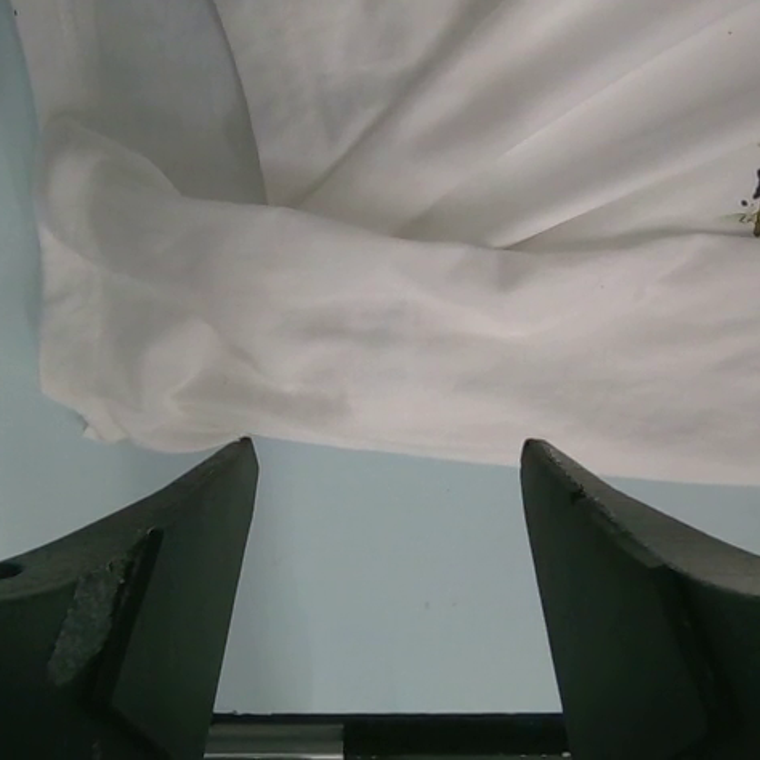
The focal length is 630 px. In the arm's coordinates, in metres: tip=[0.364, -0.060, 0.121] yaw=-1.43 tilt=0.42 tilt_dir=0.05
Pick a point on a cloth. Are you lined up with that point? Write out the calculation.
Cloth: at (501, 246)
Where the gripper would land: (378, 322)
Offset right in the image ≈ 0.045 m
Offset up in the image ≈ 0.024 m
Image right, in the arm's axes = (cos(yaw), sin(yaw)) = (cos(-1.43), sin(-1.43)) = (0.140, -0.990)
Image up, in the arm's axes = (-sin(yaw), cos(yaw)) = (0.990, 0.140)
Move = offset right * image right + offset up * image up = 0.045 * (0.140, -0.990) + 0.024 * (0.990, 0.140) = (0.030, -0.041) m
Target = tip + move = (0.364, -0.060) + (0.030, -0.041) = (0.394, -0.101) m
Length of the move = sqrt(0.030^2 + (-0.041)^2) = 0.051 m
Lined up (within 0.02 m)? 0.051 >= 0.02, so no
